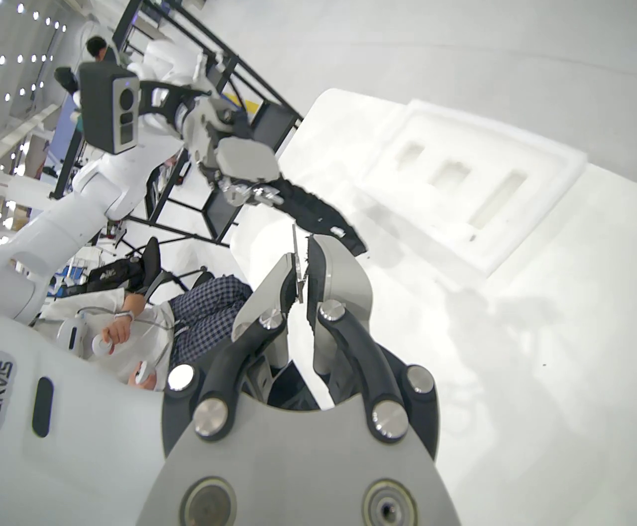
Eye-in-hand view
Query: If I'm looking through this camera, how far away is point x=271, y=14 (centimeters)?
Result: 240.0
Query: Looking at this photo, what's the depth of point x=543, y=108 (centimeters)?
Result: 79.6
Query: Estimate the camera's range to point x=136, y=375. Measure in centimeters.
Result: 80.0
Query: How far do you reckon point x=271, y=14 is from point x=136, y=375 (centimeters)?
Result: 341.5
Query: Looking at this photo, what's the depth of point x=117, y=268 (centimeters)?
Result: 183.2
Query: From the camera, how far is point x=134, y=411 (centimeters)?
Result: 34.4
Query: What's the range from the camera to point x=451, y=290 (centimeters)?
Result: 37.6
